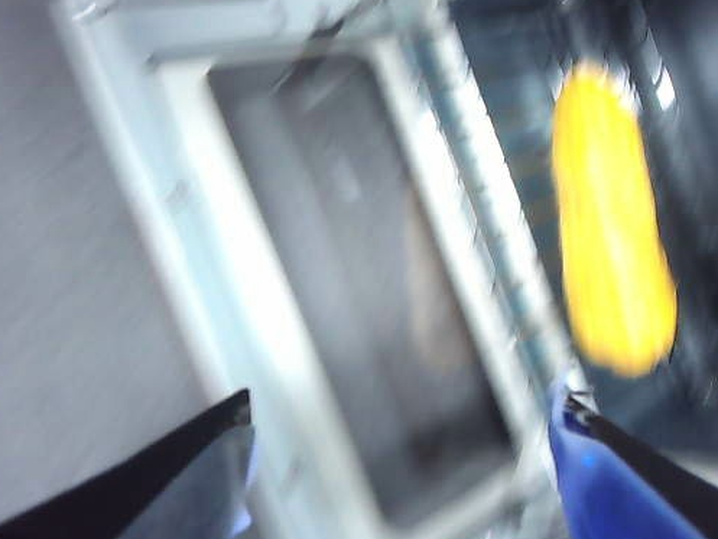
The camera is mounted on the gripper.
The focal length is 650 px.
Looking at this photo, is the spot at pixel <393, 451> farther from the camera than the spot at pixel <207, 486>? Return a boolean. -> true
which one closer to camera, the spot at pixel <646, 479> or the spot at pixel <493, 525>? -> the spot at pixel <646, 479>
Please tell me the depth of the spot at pixel <109, 273> as seen from the camera. -> ~11.0 inches
Work out how far the spot at pixel <494, 80> is from the camera's viewpoint. -> ~13.6 inches
Looking at this photo, what's the depth of the spot at pixel <464, 529>? -> ~13.5 inches
Now find how far the spot at pixel <464, 529> is from the spot at pixel <646, 479>. -> ~10.8 inches
